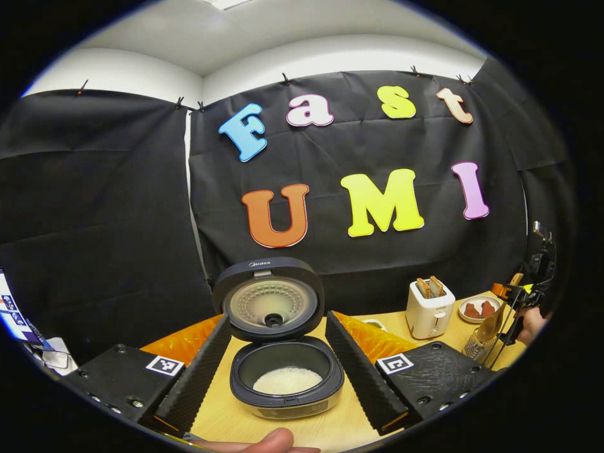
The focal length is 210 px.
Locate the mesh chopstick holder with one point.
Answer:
(478, 344)

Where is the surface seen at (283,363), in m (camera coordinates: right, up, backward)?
(-0.034, -0.366, -0.373)

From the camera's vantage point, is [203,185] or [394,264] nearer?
[394,264]

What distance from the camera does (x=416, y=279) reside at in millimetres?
736

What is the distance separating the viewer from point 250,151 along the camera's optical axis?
88.7 cm

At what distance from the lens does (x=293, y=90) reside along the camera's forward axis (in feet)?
2.714

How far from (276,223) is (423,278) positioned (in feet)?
2.335

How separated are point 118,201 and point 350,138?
3.399 ft

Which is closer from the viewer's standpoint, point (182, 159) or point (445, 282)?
point (445, 282)

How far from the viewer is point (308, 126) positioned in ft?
2.741

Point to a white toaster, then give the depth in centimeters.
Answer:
(430, 309), 41.4 centimeters

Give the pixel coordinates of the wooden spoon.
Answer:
(492, 325)

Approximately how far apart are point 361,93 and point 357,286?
3.348 ft

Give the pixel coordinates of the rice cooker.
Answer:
[285,383]

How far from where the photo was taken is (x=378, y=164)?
0.768 m

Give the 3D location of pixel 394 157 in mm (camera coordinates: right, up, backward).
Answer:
(398, 329, -750)

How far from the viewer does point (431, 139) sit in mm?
691

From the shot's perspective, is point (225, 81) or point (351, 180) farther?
point (225, 81)

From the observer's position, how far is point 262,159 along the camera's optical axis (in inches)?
34.76

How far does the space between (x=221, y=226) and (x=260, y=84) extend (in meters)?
1.005

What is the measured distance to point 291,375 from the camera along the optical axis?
34.3 centimetres
